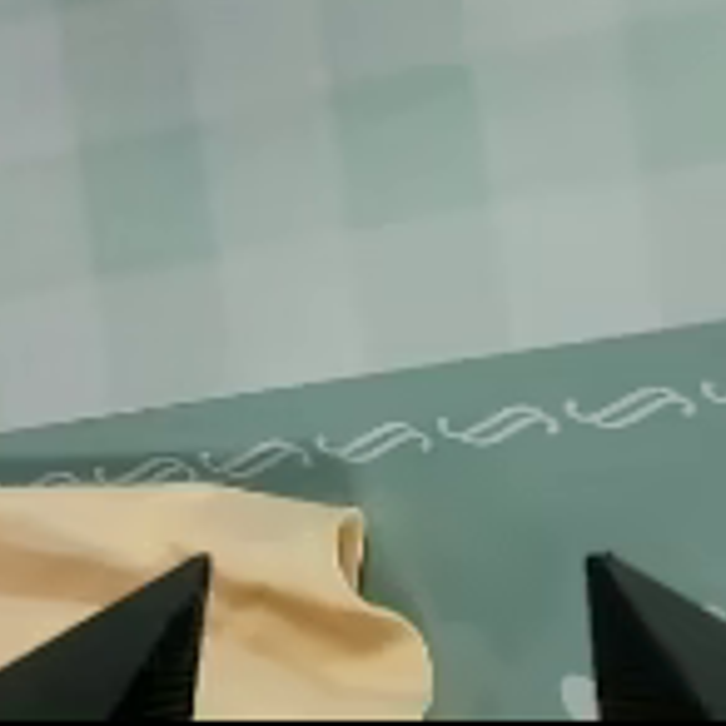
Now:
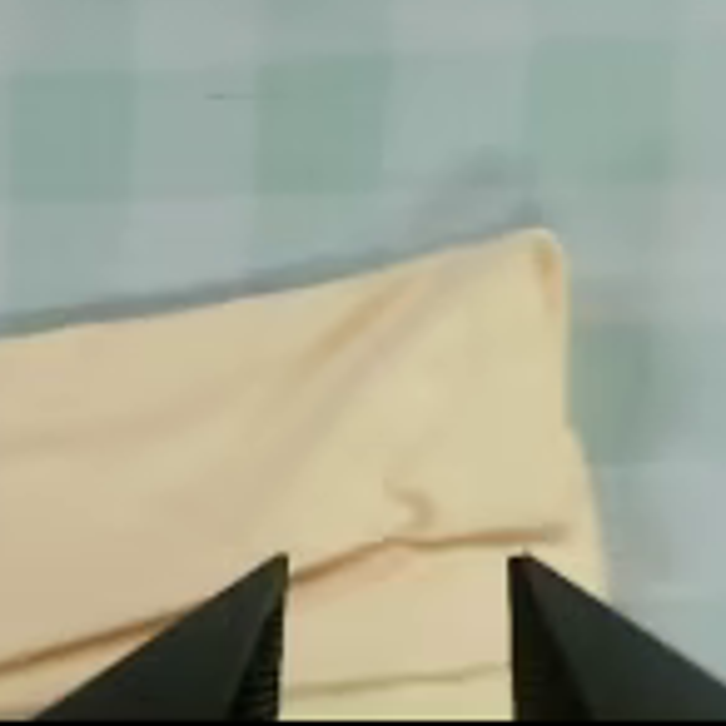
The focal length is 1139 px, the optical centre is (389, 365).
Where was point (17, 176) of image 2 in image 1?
out of view
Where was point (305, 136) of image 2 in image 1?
out of view
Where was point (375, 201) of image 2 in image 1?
out of view
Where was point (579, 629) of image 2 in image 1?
on the gripper
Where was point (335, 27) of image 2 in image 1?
out of view
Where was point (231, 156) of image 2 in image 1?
out of view
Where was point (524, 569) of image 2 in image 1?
on the gripper
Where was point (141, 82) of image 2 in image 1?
out of view
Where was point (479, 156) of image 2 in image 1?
out of view
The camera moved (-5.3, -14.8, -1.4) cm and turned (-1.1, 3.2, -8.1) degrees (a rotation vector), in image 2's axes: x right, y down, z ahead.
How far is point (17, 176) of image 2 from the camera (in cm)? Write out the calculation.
Same point in image 1: out of view, so can't triangulate
Depth: about 35.8 cm
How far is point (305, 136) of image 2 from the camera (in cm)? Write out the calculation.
Same point in image 1: out of view, so can't triangulate
Depth: about 33.7 cm
